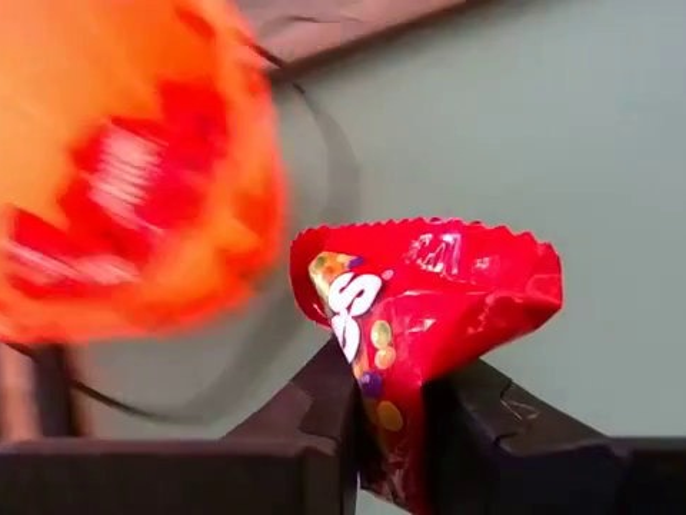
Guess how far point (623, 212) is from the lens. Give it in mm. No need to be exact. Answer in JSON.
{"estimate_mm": 289}
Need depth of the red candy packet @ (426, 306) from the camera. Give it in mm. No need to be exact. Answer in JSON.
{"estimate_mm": 74}
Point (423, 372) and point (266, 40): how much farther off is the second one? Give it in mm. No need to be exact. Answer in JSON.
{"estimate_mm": 271}
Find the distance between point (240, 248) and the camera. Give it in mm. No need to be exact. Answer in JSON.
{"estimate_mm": 231}
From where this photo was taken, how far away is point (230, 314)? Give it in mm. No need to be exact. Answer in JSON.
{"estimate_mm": 297}
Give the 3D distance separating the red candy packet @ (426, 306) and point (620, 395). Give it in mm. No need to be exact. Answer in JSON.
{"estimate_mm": 247}
